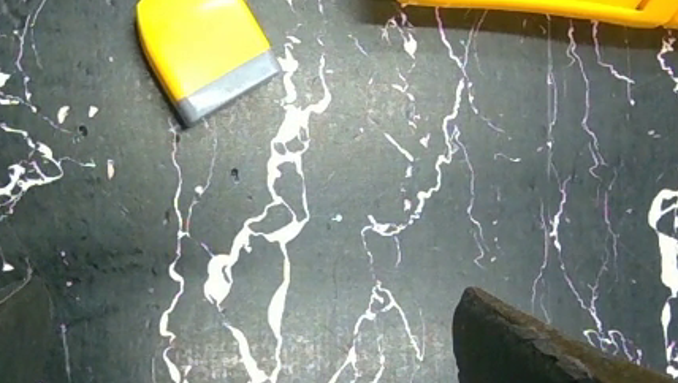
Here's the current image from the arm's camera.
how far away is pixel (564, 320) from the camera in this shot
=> 0.332 metres
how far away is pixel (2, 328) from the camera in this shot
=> 0.115 metres
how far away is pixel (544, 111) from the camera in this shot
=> 0.328 metres
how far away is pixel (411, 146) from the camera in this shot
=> 0.309 metres
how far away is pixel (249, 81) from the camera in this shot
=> 0.265 metres
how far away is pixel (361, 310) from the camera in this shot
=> 0.302 metres
